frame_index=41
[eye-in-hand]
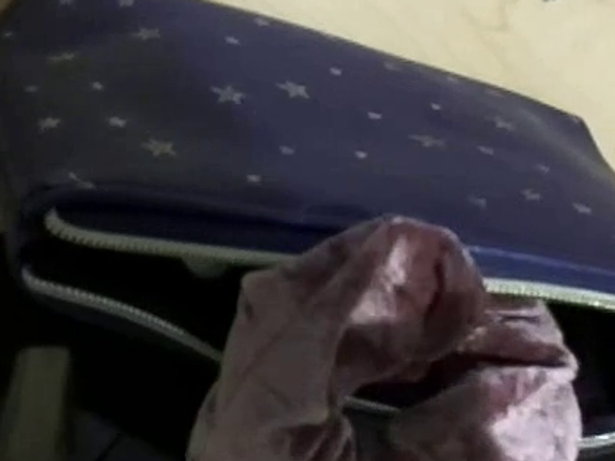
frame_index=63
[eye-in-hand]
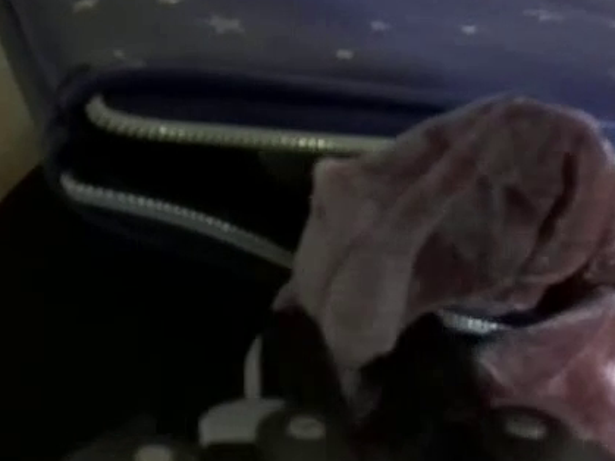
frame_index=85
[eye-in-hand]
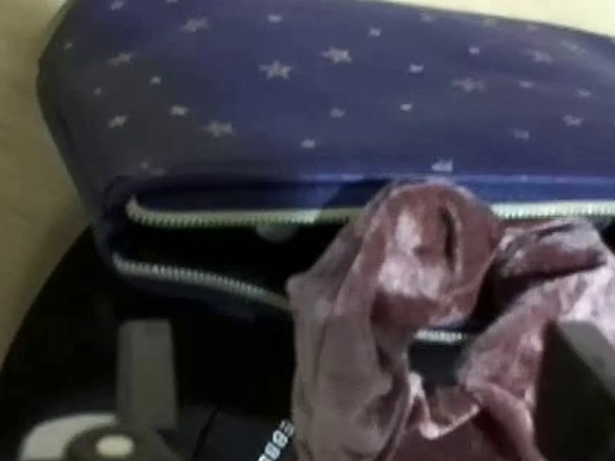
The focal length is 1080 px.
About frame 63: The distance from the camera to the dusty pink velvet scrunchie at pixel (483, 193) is 152 mm.
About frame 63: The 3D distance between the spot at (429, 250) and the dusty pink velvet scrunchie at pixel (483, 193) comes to 11 mm.
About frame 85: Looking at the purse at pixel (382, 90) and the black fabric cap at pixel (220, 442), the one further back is the black fabric cap.
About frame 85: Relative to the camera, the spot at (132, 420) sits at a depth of 131 mm.
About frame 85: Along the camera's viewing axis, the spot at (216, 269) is 236 mm out.
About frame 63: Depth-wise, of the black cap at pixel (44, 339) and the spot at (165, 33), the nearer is the spot at (165, 33).
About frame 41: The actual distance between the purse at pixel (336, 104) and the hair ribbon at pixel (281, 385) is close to 93 mm.
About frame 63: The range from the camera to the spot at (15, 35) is 194 mm.
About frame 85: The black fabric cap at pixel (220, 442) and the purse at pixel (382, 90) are 129 mm apart.
